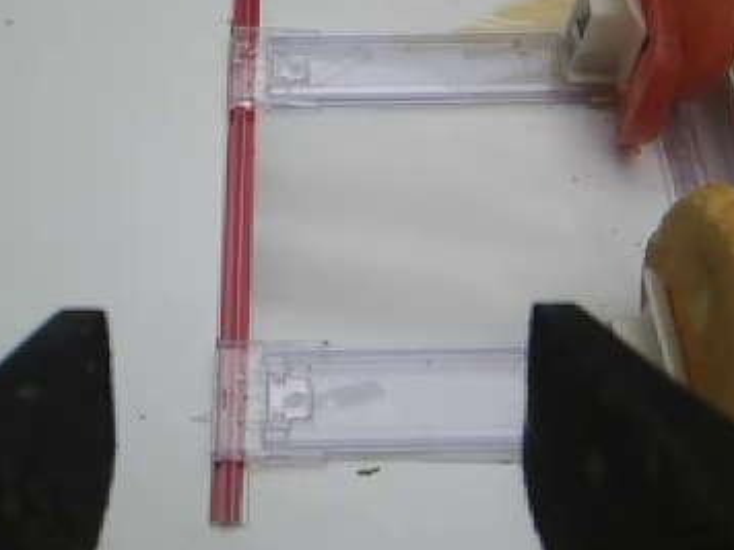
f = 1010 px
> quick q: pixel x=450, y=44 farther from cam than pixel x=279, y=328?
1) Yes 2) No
1
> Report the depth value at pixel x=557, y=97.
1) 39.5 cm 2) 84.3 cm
1
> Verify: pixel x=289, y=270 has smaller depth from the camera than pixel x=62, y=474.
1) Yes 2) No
2
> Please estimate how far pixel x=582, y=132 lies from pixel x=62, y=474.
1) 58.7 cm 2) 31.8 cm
2
